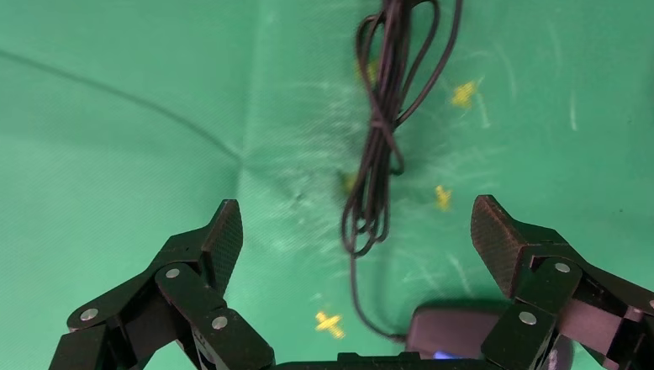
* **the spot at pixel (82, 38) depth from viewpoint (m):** 0.166
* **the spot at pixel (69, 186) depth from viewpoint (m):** 0.178
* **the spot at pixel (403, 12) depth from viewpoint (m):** 0.174
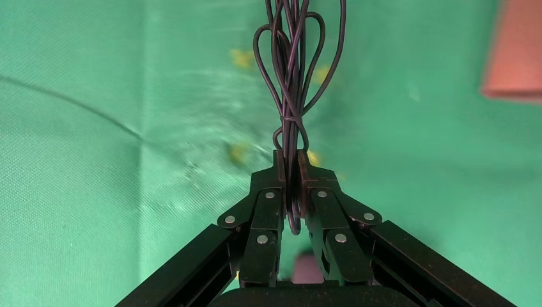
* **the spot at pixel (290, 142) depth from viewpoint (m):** 0.142
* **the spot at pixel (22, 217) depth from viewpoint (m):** 0.159
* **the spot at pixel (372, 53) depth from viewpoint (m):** 0.183
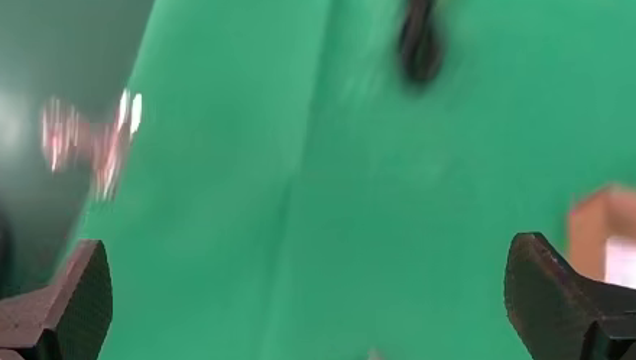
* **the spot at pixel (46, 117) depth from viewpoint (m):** 0.511
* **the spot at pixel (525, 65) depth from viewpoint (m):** 0.658
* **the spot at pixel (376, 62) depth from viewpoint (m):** 0.617
